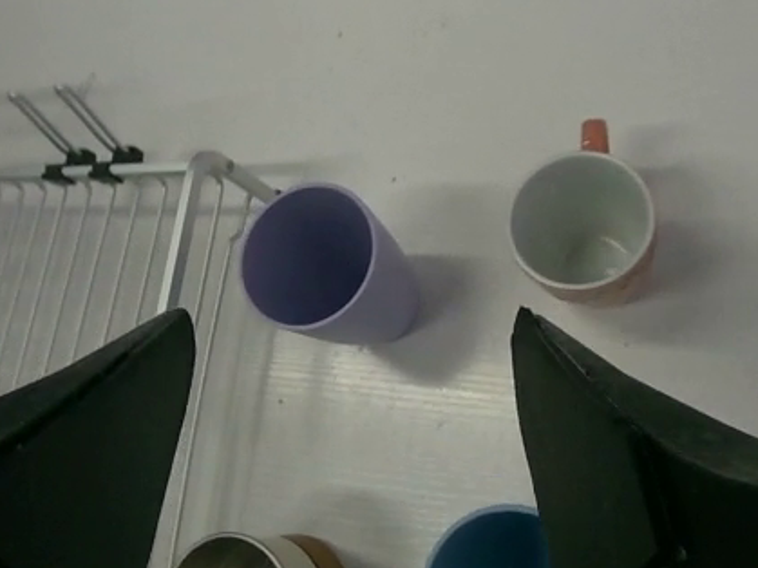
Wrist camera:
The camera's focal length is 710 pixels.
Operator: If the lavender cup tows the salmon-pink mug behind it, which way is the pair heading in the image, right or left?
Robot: Left.
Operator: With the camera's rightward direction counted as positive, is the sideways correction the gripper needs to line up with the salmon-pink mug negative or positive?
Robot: Positive.
